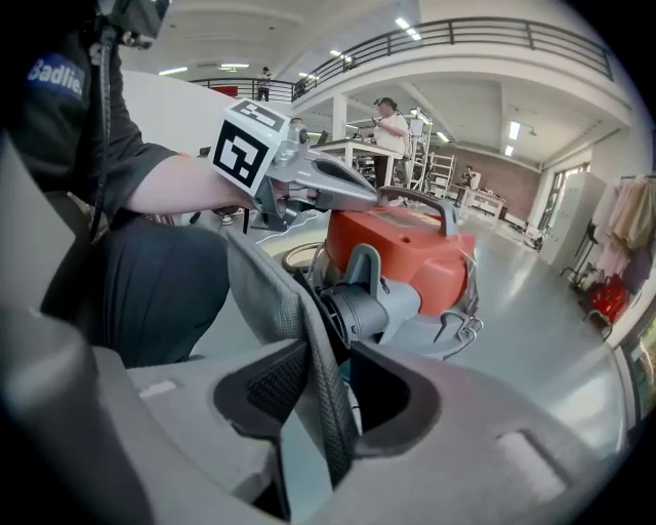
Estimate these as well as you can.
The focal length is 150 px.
The surface at (351, 204) sits 17.4 centimetres from the camera.
Taking depth into account, the surface at (197, 223) and the surface at (268, 204) are 207.1 centimetres apart.
Measured from the camera, the surface at (396, 154) is 166.0 centimetres away.
Between the surface at (275, 161) and the surface at (301, 215), the greater distance from the camera belongs to the surface at (301, 215).
Depth-wise, of the surface at (197, 223) and the surface at (268, 204), the nearer is the surface at (268, 204).
The surface at (258, 200) appears at a camera distance of 15.5 centimetres.
As the crow flies, the surface at (275, 161) to the surface at (301, 215) is 153.2 centimetres.
A straight line from the surface at (351, 204) to the surface at (258, 200) would be 10.5 centimetres long.
